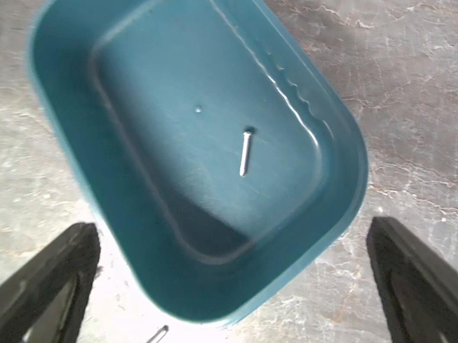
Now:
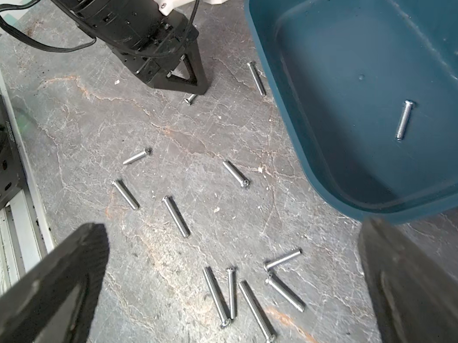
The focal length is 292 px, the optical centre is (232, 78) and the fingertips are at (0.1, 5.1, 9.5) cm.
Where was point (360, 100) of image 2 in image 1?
[200, 138]
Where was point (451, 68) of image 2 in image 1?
[278, 85]
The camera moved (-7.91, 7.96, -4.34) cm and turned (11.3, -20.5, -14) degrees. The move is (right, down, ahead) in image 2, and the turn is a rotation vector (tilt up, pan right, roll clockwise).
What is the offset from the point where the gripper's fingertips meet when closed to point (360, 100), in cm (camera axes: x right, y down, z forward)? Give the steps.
In image 1: (200, 138)
Lens distortion: small
With the camera's turn undone = (200, 138) rotated by (-11.3, 20.5, 14) degrees = (284, 206)
Parallax in y = 206 − 100 = 106 px
Pixels from centre = 206 − 78 = 128 px
Depth = (focal length × move down − pixels from centre × move ahead) ÷ parallax = (292 × 7.96 − 128 × (-4.34)) ÷ 106 = (2324.32 − (-555.52)) ÷ 106 = 2879.84 ÷ 106 = 27.2 cm
Right of the camera ≈ 11.9 cm
Down from the camera ≈ 1.9 cm
From the fingertips = (right, down, depth) − fingertips = (11.9, 1.9, 27.2) − (0.1, 5.1, 9.5) = (11.8, -3.2, 17.7) cm
Between the fingers? no
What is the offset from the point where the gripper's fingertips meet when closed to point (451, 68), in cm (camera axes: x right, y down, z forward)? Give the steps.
In image 1: (278, 85)
Lens distortion: small
With the camera's turn undone = (278, 85) rotated by (-11.3, 20.5, 14) degrees = (388, 176)
Parallax in y = 176 − 68 = 108 px
Pixels from centre = 176 − 78 = 98 px
Depth = (focal length × move down − pixels from centre × move ahead) ÷ parallax = (292 × 7.96 − 98 × (-4.34)) ÷ 108 = (2324.32 − (-425.32)) ÷ 108 = 2749.64 ÷ 108 = 25.5 cm
Right of the camera = (x − centre x) × depth ÷ focal length = (451 − 232) × 25.5 ÷ 292 = 19.1 cm
Down from the camera = (y − centre y) × depth ÷ focal length = (68 − 78) × 25.5 ÷ 292 = -0.9 cm
From the fingertips = (right, down, depth) − fingertips = (19.1, -0.9, 25.5) − (0.1, 5.1, 9.5) = (19.0, -6.0, 16.0) cm
Between the fingers? no
